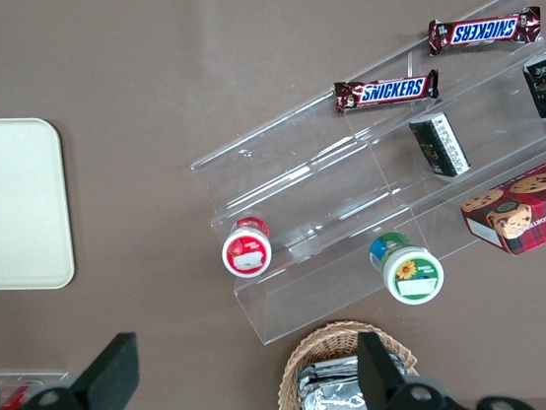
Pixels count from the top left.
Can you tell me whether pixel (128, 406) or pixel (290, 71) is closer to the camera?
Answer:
pixel (290, 71)
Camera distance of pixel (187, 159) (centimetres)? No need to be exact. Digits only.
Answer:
58
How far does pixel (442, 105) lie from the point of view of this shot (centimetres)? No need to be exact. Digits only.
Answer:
51
